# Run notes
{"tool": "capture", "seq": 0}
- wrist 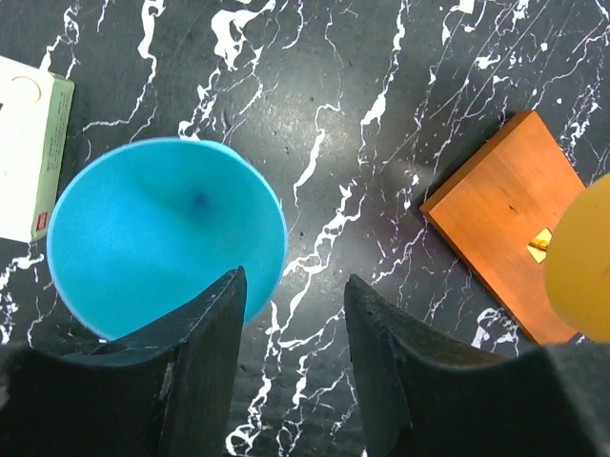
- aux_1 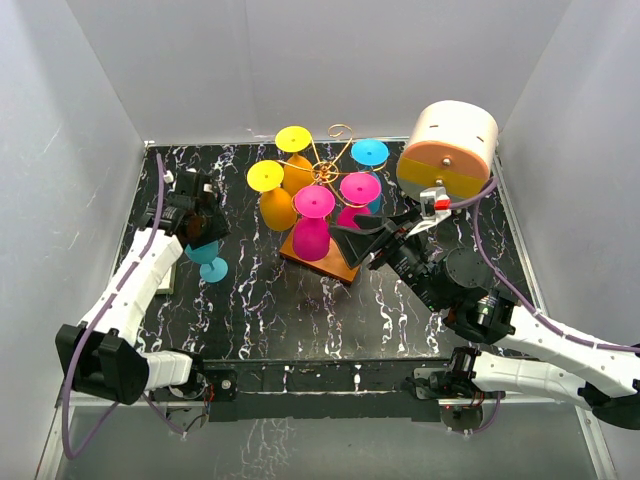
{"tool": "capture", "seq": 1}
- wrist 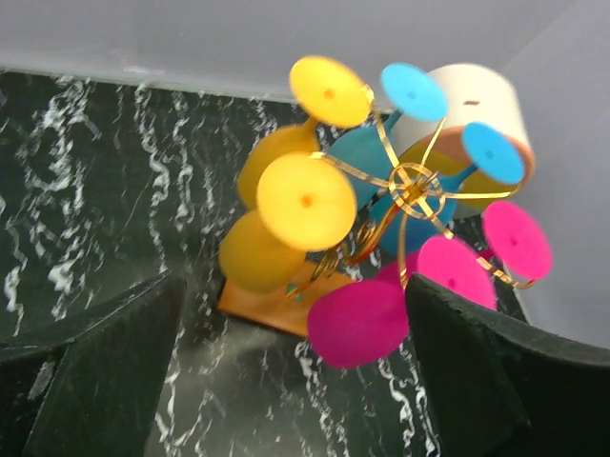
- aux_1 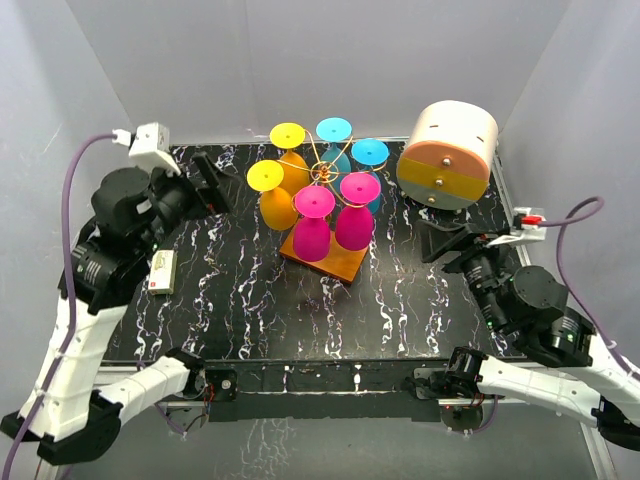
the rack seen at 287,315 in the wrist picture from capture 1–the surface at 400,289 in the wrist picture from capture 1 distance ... 10.1 in
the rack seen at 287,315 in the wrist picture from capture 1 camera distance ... 21.9 in
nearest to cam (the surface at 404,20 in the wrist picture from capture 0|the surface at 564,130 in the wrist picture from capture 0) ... the surface at 404,20 in the wrist picture from capture 0
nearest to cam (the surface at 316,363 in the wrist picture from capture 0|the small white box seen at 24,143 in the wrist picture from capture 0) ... the small white box seen at 24,143 in the wrist picture from capture 0
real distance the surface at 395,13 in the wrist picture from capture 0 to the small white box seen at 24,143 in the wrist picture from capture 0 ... 10.8 in
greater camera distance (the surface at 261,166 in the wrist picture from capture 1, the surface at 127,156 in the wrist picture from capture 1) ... the surface at 127,156 in the wrist picture from capture 1
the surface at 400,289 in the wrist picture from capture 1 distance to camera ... 13.2 in
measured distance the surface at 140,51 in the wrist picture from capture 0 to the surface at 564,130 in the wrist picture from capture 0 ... 14.1 in
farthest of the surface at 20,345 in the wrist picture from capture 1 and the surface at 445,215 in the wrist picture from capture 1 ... the surface at 445,215 in the wrist picture from capture 1
